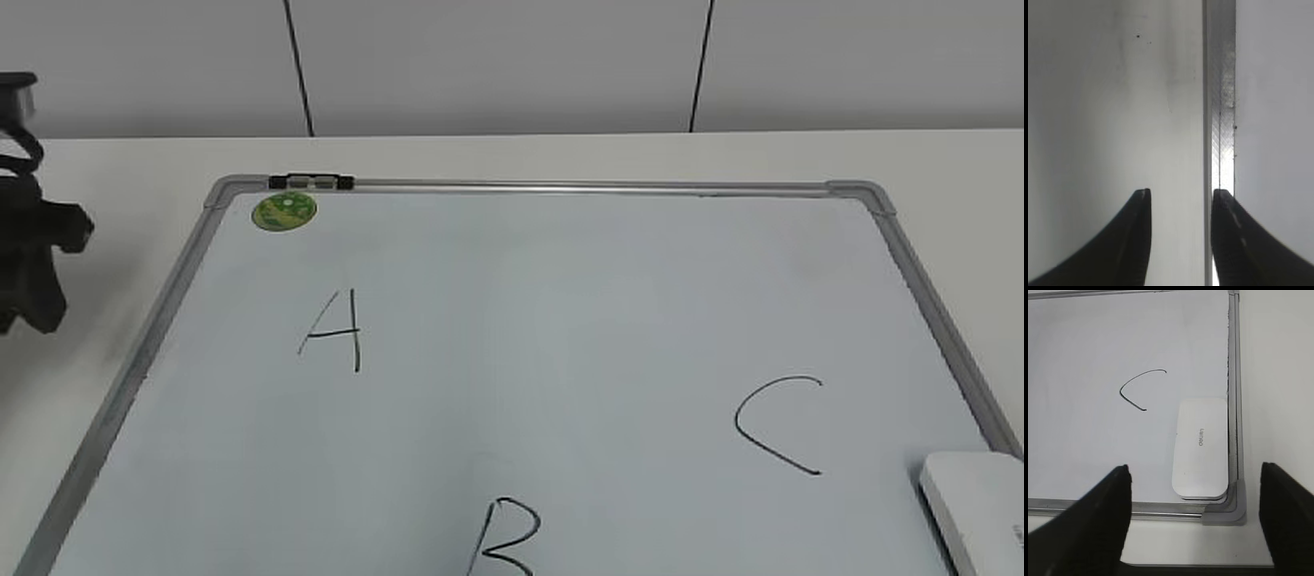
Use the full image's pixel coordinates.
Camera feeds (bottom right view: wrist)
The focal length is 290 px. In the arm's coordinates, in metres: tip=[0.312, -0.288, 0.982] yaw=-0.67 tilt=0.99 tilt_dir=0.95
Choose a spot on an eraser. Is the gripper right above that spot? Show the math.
Eraser: pixel (1200, 447)
Spot straight below the gripper: (1207, 557)
Error right in the picture ≈ -0.003 m
Error up in the picture ≈ 0.121 m
Picture right, in the arm's axes = (cos(yaw), sin(yaw)) = (cos(-0.67), sin(-0.67)) = (0.784, -0.621)
Picture up, in the arm's axes = (-sin(yaw), cos(yaw)) = (0.621, 0.784)
Move = error right × picture right + error up × picture up = -0.003 × (0.784, -0.621) + 0.121 × (0.621, 0.784) = (0.073, 0.097) m
Goal = tip + move = (0.312, -0.288) + (0.073, 0.097) = (0.385, -0.191) m
Length of the move = √(0.073² + 0.097²) = 0.121 m
Lined up (within 0.02 m)? 0.121 ≥ 0.02, so no
